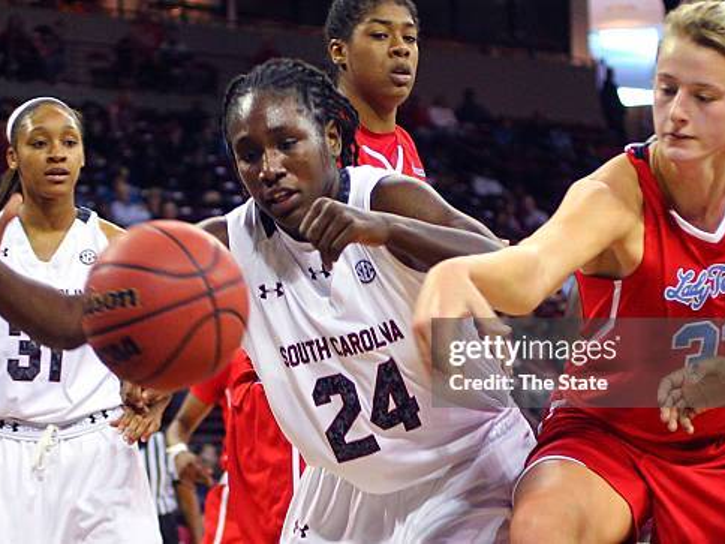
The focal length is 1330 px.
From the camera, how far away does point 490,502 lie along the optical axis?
11.4ft

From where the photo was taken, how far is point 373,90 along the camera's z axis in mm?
4930

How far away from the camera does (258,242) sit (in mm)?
3613

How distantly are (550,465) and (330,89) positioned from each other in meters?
1.20

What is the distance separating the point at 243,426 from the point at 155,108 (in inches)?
512

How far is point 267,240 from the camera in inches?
141

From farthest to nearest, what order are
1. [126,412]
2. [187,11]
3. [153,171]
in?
[187,11], [153,171], [126,412]

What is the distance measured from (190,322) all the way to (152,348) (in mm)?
108

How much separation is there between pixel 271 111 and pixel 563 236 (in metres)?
0.85

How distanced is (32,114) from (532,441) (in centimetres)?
237

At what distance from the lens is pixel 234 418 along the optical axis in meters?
4.84

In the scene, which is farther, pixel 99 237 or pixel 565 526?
pixel 99 237

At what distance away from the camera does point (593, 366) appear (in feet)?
11.5

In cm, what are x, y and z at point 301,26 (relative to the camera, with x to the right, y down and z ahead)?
(-93, -375, 2029)

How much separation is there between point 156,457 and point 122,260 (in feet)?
21.0

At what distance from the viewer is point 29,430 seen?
15.4ft

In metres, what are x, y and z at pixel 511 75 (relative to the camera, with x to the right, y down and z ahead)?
(2.40, -3.17, 21.49)

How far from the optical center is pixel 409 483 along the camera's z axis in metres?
3.50

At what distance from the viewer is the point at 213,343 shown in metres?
3.13

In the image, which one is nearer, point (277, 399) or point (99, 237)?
point (277, 399)

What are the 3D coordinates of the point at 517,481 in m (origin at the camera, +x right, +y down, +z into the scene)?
(0.40, 0.54, 3.44)

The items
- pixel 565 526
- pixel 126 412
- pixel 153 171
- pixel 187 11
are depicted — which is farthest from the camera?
pixel 187 11

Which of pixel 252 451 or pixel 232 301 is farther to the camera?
pixel 252 451
